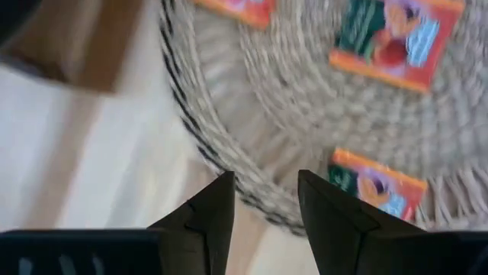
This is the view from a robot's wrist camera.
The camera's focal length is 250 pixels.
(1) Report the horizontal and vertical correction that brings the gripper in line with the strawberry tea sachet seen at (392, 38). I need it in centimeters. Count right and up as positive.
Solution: (+9.6, +6.4)
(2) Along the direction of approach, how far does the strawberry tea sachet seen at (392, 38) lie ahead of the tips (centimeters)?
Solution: 9.6
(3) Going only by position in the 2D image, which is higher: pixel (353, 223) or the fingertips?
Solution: the fingertips
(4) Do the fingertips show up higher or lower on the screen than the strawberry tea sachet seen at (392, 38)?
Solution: lower
